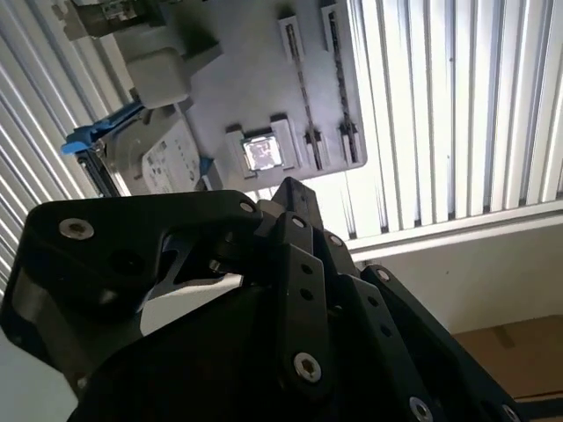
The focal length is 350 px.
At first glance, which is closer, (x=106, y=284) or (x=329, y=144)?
(x=106, y=284)

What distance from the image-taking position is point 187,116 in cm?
34.5

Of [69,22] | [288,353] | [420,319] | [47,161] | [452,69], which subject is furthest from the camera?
[47,161]

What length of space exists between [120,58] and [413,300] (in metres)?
0.338

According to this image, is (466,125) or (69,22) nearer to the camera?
(69,22)

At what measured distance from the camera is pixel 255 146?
13.71 inches

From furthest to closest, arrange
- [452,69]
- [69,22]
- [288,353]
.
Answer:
[452,69] > [69,22] > [288,353]

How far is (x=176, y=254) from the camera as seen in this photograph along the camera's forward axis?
9.4cm

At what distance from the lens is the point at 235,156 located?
358 mm

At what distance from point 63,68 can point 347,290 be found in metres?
0.364

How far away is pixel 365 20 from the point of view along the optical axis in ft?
1.003

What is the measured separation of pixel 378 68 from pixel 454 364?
30.1 cm

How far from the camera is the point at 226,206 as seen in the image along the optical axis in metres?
0.107

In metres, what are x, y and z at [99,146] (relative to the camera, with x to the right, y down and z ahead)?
(-0.113, -0.040, 0.215)

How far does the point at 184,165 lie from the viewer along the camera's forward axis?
0.320 m

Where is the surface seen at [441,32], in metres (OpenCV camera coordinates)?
(0.144, -0.160, 0.309)

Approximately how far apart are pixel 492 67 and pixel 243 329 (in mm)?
361

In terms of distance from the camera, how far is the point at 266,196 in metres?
0.401

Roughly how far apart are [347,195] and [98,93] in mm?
281

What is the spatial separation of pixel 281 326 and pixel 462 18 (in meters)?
0.343

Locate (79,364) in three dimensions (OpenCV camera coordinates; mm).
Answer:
(-37, 28, 63)

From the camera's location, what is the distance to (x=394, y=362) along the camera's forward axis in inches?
2.81

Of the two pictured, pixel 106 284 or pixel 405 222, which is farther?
pixel 405 222
